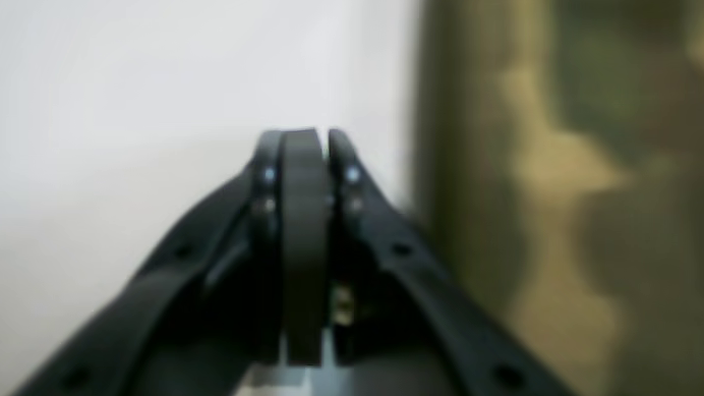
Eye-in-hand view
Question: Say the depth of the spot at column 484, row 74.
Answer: 13.4 centimeters

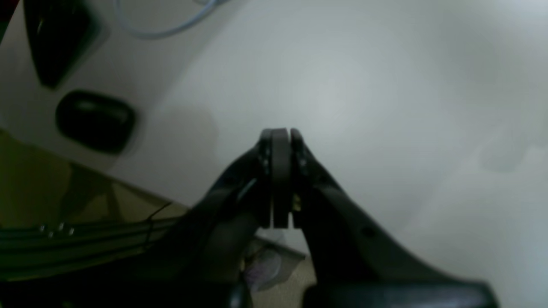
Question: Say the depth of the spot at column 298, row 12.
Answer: 20.9 centimeters

